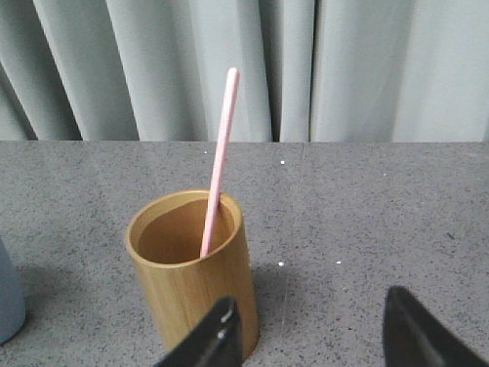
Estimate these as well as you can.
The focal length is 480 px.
If the robot kept only the right half of the image, would the blue cup still be visible?

No.

Is the blue cup inside a full-height crop that spans from the image's right edge to the gripper?

No.

